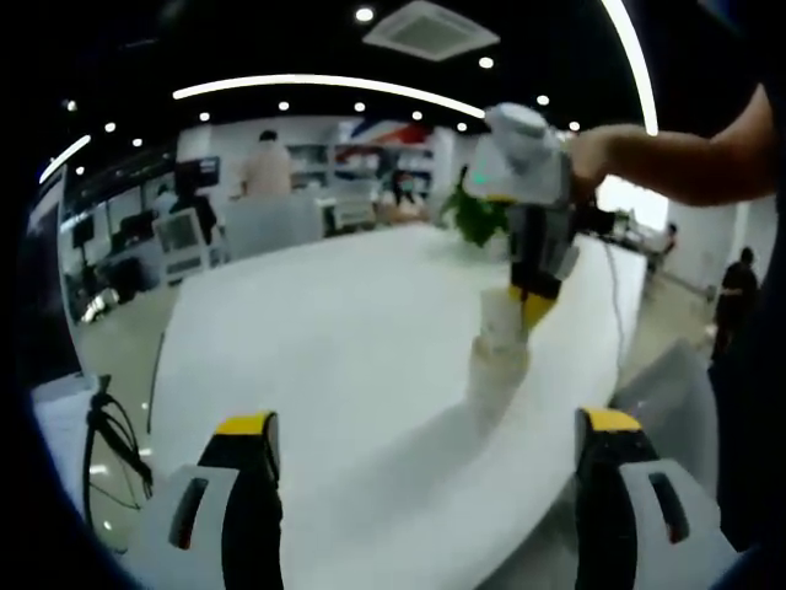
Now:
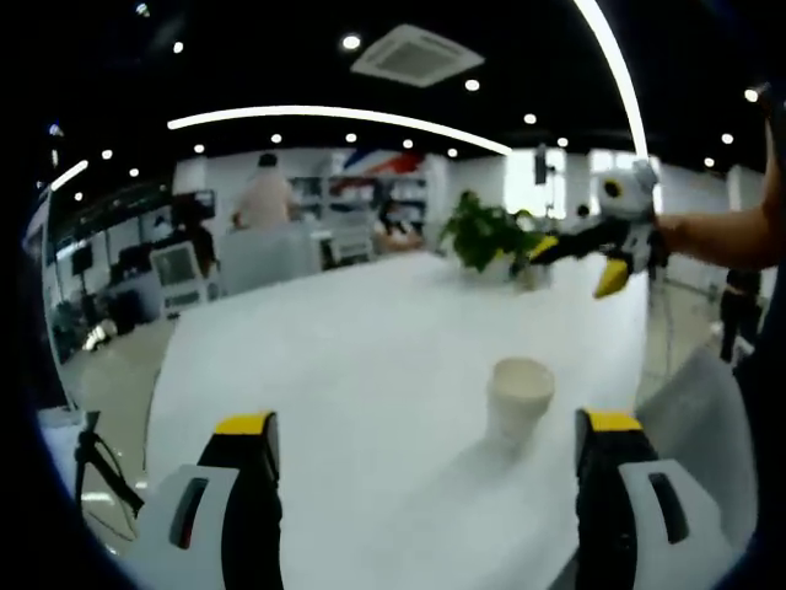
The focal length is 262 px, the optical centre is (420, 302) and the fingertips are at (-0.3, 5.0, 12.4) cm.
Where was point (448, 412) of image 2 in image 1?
[440, 384]
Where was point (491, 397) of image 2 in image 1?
[481, 376]
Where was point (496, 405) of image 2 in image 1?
[486, 384]
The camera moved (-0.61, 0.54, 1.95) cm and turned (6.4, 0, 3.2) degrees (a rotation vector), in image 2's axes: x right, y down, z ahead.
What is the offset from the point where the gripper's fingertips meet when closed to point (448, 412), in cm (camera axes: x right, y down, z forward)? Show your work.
Match in image 1: (440, 384)
Lens distortion: small
Corrected for the turn = (440, 384) rotated by (-6.4, 0, -3.2) degrees = (446, 416)
Shift in y = 416 - 412 = 4 px, too small to triangulate
Depth by eye ≈ 35.4 cm
Right of the camera ≈ 4.1 cm
Down from the camera ≈ 15.9 cm
From the fingertips = (right, down, depth) - fingertips = (4.1, 15.9, 35.4) - (-0.3, 5.0, 12.4) = (4.4, 10.9, 23.0) cm
Between the fingers? no
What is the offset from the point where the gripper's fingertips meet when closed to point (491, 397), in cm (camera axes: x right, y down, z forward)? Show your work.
Match in image 1: (481, 376)
Lens distortion: small
Corrected for the turn = (481, 376) rotated by (-6.4, 0, -3.2) degrees = (488, 405)
Shift in y = 405 - 397 = 8 px, too small to triangulate
Depth by eye ≈ 24.3 cm
Right of the camera ≈ 7.2 cm
Down from the camera ≈ 9.5 cm
From the fingertips = (right, down, depth) - fingertips = (7.2, 9.5, 24.3) - (-0.3, 5.0, 12.4) = (7.5, 4.5, 11.9) cm
Between the fingers? no
